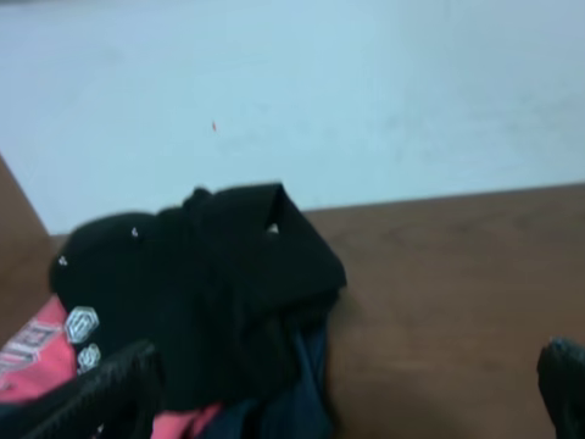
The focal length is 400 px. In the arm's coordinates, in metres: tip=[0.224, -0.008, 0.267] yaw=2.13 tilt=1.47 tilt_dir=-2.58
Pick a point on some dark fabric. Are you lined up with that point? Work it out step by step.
Dark fabric: at (291, 416)
Spot straight below the gripper: below the picture
Offset right in the picture ≈ -0.060 m
Offset up in the picture ≈ 0.115 m
Picture right, in the arm's axes = (cos(yaw), sin(yaw)) = (cos(2.13), sin(2.13)) = (-0.531, 0.848)
Picture up, in the arm's axes = (-sin(yaw), cos(yaw)) = (-0.848, -0.531)
Move = offset right × picture right + offset up × picture up = -0.060 × (-0.531, 0.848) + 0.115 × (-0.848, -0.531) = (-0.066, -0.112) m
Target = tip + move = (0.224, -0.008) + (-0.066, -0.112) = (0.158, -0.120) m
Distance to move = √((-0.066)² + (-0.112)²) = 0.130 m
Lined up (within 0.02 m)? 0.130 ≥ 0.02, so no
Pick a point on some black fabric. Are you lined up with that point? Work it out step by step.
Black fabric: at (205, 284)
Spot straight below the gripper: below the picture
Offset right in the picture ≈ -0.117 m
Offset up in the picture ≈ 0.163 m
Picture right, in the arm's axes = (cos(yaw), sin(yaw)) = (cos(2.13), sin(2.13)) = (-0.531, 0.848)
Picture up, in the arm's axes = (-sin(yaw), cos(yaw)) = (-0.848, -0.531)
Move = offset right × picture right + offset up × picture up = -0.117 × (-0.531, 0.848) + 0.163 × (-0.848, -0.531) = (-0.076, -0.186) m
Target = tip + move = (0.224, -0.008) + (-0.076, -0.186) = (0.148, -0.194) m
Distance to move = √((-0.076)² + (-0.186)²) = 0.201 m
Lined up (within 0.02 m)? 0.201 ≥ 0.02, so no
